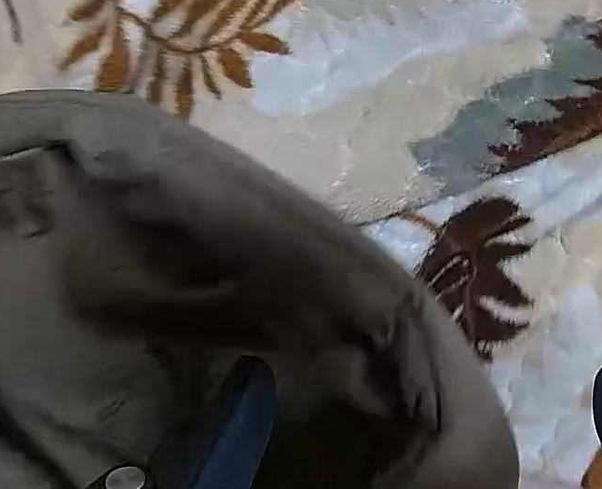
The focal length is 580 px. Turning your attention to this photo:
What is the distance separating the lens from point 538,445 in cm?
25.1

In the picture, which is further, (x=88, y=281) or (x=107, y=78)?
(x=107, y=78)

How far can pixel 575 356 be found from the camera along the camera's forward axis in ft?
0.735

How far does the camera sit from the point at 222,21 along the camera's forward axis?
24.7cm

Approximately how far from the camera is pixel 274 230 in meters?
0.146

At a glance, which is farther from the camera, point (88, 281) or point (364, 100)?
point (364, 100)

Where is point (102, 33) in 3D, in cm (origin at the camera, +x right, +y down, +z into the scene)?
(-8.8, -8.6, 22.3)

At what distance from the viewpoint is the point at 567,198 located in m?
0.205

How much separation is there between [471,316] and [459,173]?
0.199 ft

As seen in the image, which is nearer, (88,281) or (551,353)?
(88,281)

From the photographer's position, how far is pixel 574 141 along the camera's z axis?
0.643 ft

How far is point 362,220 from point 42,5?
173 millimetres

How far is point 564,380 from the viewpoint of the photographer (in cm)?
23.0

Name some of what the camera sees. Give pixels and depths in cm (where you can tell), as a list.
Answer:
- hood [145,272]
- leaf-patterned beige blanket [537,20]: 20.0 cm

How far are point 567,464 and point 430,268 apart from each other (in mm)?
130

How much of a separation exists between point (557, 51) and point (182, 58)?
16.0 centimetres

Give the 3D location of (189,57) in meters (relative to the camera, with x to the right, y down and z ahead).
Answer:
(-0.053, -0.082, 0.245)

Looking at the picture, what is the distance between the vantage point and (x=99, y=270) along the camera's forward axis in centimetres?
17.2
